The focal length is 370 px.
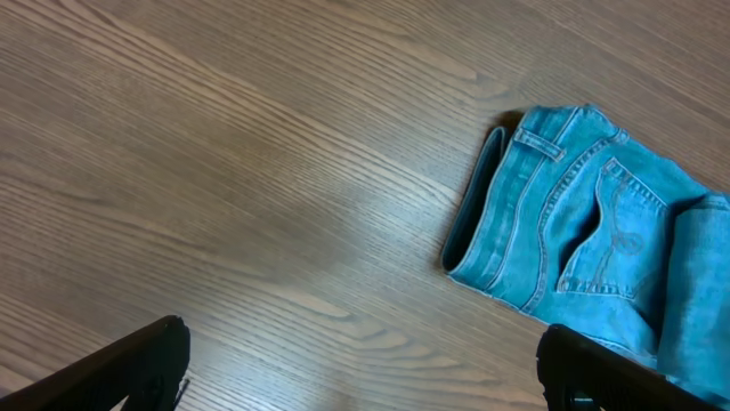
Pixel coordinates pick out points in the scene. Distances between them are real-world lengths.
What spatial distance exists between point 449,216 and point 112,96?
0.356 m

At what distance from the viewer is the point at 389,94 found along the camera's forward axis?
1.250 ft

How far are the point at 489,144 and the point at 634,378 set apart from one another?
34.9 centimetres

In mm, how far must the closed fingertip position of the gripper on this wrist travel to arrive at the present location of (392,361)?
323

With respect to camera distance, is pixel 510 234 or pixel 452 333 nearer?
pixel 510 234

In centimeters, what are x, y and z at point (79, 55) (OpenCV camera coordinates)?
(-27.6, -14.5, 35.2)

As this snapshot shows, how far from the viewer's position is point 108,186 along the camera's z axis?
1.176 ft

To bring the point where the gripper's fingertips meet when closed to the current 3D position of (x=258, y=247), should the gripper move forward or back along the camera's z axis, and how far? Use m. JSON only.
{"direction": "forward", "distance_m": 0.278}

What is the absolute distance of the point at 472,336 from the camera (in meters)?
0.397

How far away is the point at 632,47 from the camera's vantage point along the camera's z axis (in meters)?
0.404

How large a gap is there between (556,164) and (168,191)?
1.246 feet

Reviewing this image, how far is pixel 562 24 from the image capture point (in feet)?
1.299

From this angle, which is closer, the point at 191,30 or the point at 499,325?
the point at 191,30

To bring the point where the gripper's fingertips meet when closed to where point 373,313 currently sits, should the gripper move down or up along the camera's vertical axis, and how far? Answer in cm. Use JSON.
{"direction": "down", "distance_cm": 7.7}

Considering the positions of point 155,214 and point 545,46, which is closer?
point 155,214

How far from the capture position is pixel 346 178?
0.379m

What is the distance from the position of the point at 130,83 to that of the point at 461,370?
44.6 centimetres

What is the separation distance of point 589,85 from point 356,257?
314 millimetres

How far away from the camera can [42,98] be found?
0.350 m

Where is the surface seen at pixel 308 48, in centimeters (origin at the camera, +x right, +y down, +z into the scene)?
(-5.8, -15.9, 37.2)

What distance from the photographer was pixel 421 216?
388 mm

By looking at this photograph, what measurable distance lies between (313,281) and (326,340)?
0.209 ft

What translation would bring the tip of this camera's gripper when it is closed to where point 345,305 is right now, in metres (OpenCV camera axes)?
(-0.021, 0.068, 0.288)

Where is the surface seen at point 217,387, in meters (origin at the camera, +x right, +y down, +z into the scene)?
(-0.151, 0.184, 0.374)

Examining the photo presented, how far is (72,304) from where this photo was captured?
1.177ft
